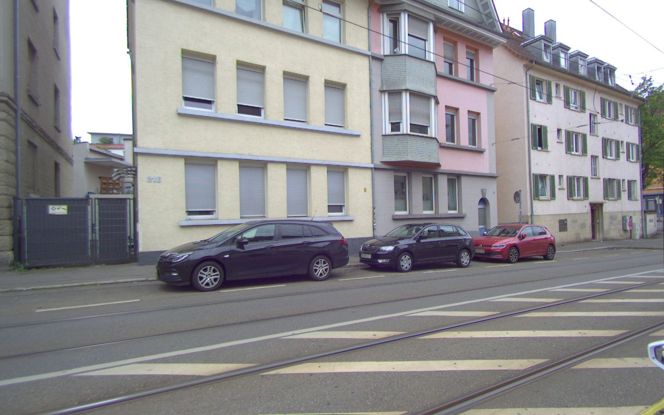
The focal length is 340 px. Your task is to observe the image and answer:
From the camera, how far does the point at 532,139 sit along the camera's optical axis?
67.8 feet

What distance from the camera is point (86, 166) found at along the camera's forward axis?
26.4 meters

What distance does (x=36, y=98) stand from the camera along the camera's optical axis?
12157mm

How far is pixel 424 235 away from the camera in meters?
10.6

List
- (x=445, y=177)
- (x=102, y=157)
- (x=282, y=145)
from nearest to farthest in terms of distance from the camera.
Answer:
(x=282, y=145)
(x=445, y=177)
(x=102, y=157)

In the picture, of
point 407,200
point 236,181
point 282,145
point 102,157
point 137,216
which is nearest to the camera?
point 137,216

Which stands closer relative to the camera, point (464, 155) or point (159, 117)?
point (159, 117)

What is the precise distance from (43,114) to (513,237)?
1864 centimetres

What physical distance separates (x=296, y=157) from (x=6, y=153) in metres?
8.05

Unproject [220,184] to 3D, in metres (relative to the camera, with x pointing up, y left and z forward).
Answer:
(0.82, 3.73, 11.12)

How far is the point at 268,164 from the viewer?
39.2ft

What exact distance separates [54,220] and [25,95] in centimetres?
454

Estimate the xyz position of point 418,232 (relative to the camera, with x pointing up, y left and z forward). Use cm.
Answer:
(-68, -259, 1045)

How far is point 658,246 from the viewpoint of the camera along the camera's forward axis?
18.8m

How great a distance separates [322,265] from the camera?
28.0 ft

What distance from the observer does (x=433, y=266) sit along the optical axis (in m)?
10.8

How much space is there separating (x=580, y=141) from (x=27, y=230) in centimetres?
2983

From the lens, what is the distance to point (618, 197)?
2666 centimetres

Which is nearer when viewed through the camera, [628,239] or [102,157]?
[628,239]

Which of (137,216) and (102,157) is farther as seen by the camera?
(102,157)

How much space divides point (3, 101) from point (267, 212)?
24.7ft

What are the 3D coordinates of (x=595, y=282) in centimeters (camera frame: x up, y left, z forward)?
(-162, -607, 791)

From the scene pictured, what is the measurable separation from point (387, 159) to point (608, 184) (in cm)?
2189
